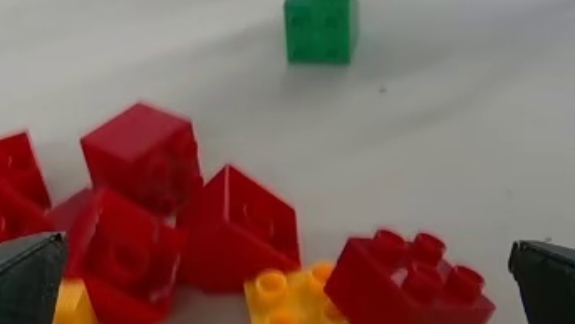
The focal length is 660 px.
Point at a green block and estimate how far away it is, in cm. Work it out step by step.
Position in the image: (322, 2)
Edge pixels: (285, 19), (357, 19)
Size in pixels = 357 - 285 = 72 px
Real size ≈ 3.5 cm
Depth = focal length · real size / size in pixels = 660 · 3.5 / 72 = 32.1 cm
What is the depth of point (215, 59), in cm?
35.7
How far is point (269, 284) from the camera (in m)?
0.201
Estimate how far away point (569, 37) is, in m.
0.331
